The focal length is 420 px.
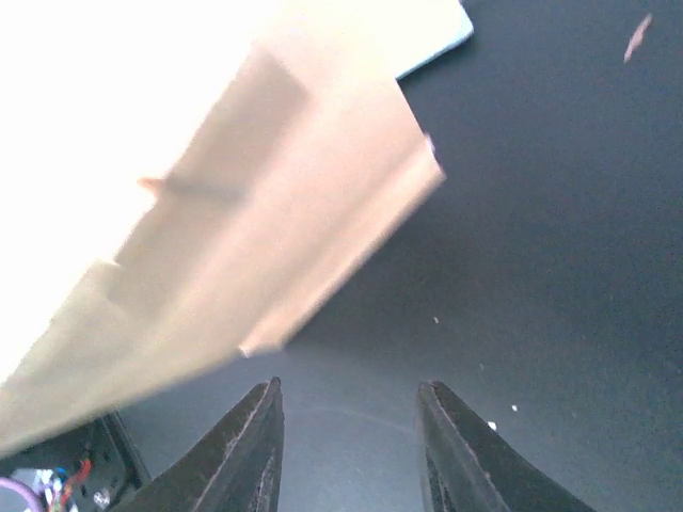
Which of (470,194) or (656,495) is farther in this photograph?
(470,194)

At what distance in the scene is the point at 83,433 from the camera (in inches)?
17.60

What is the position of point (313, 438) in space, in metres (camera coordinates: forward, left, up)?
(0.322, 0.019, -0.141)

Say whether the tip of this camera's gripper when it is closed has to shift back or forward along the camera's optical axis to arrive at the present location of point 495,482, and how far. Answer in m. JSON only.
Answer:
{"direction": "back", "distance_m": 0.039}

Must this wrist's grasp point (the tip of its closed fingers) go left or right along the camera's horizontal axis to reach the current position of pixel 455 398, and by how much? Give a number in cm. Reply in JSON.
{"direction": "right", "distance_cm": 2.1}

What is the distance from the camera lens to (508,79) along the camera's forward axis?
14.24 inches

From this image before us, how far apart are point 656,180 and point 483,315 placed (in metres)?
0.137

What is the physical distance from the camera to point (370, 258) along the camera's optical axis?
365mm

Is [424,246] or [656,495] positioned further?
[424,246]

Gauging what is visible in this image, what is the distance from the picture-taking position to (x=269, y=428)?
0.089 m

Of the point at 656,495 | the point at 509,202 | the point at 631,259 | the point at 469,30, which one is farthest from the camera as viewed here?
the point at 469,30

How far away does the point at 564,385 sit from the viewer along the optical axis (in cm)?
24.4

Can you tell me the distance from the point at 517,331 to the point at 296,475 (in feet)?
0.642

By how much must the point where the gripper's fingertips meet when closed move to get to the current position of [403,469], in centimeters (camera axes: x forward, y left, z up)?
(17.9, -4.1, -10.8)

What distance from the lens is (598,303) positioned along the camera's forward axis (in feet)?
0.827

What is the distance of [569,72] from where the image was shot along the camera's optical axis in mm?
331

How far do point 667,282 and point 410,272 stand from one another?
0.164 m

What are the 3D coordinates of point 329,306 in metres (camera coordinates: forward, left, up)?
(0.368, 0.007, -0.043)

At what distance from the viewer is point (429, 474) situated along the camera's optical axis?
0.090 meters

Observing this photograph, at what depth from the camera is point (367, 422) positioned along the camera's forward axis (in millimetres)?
303

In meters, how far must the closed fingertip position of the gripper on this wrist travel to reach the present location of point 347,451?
0.233

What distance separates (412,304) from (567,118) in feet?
0.603

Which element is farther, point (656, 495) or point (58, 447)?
point (58, 447)

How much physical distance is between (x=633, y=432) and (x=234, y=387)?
30.8 centimetres

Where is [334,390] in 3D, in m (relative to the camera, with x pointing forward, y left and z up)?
(0.330, 0.002, -0.105)

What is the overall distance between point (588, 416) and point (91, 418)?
48.6cm

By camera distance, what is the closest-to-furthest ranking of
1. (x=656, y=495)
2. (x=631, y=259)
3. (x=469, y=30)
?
(x=656, y=495), (x=631, y=259), (x=469, y=30)
